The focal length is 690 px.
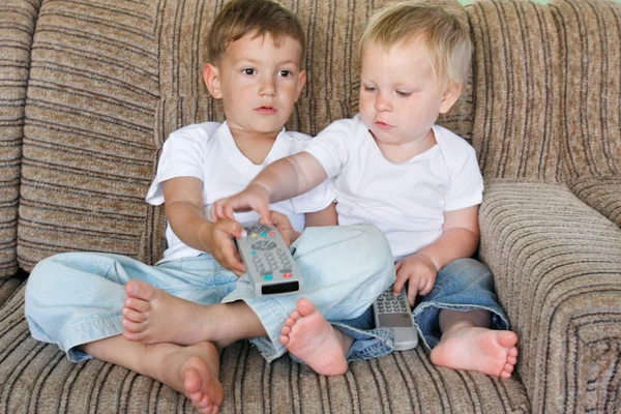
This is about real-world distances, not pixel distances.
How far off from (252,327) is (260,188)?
259mm

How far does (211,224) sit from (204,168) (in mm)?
261

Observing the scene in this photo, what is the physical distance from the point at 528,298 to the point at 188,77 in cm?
89

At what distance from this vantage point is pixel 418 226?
1.42 m

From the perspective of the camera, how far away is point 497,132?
1571 mm

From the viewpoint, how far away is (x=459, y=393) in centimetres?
103

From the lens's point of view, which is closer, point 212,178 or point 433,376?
point 433,376

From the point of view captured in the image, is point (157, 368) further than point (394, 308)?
No

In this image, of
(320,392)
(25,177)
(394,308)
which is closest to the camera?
(320,392)

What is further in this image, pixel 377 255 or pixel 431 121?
pixel 431 121

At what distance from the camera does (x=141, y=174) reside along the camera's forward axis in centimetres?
152

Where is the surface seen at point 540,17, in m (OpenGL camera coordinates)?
(0.55, 0.45, -1.63)

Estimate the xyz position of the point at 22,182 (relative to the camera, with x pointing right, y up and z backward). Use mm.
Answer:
(-626, 53, -1495)

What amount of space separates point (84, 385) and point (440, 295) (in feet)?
2.07

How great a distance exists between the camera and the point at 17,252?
1.50m

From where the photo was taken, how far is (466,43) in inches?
55.4

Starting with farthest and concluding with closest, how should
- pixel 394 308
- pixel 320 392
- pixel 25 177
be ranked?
pixel 25 177 > pixel 394 308 > pixel 320 392

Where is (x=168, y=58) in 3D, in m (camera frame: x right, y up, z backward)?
(-0.32, 0.34, -1.56)

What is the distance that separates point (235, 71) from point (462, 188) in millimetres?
523

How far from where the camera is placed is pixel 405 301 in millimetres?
1257

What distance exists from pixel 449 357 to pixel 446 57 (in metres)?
0.58

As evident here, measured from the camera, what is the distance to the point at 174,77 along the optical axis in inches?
61.2

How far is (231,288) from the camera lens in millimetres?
1290
